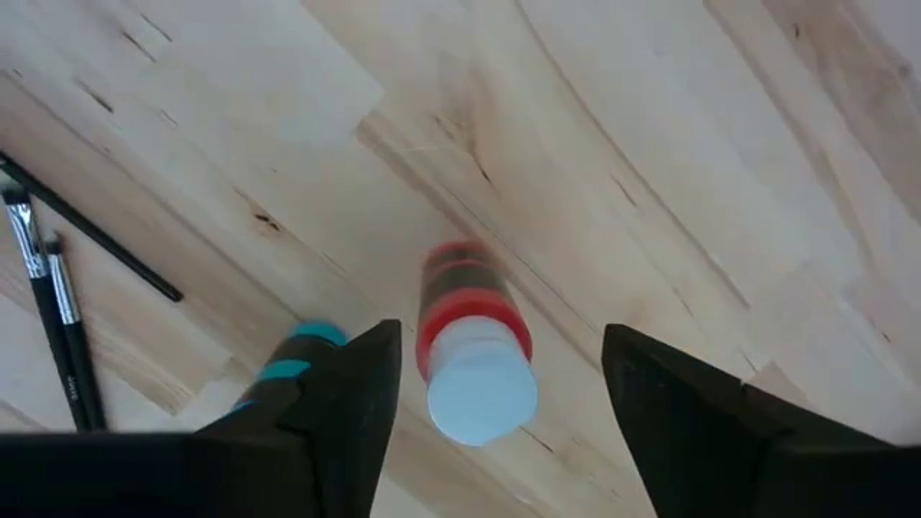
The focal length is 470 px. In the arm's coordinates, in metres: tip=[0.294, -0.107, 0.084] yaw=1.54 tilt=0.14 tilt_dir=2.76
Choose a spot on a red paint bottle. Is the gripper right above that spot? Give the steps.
Red paint bottle: pixel (472, 353)
Where the gripper would land: (500, 322)
Gap right in the image ≈ -0.008 m
Gap up in the image ≈ -0.003 m
Image right, in the arm's axes = (cos(yaw), sin(yaw)) = (cos(1.54), sin(1.54)) = (0.031, 1.000)
Image up, in the arm's axes = (-sin(yaw), cos(yaw)) = (-1.000, 0.031)
Move = gap right × image right + gap up × image up = -0.008 × (0.031, 1.000) + (-0.003) × (-1.000, 0.031) = (0.003, -0.008) m
New position = tip + move = (0.294, -0.107) + (0.003, -0.008) = (0.297, -0.115) m
Distance to move = √(0.003² + (-0.008)²) = 0.009 m
Lined up (within 0.02 m)? 0.009 < 0.02, so yes
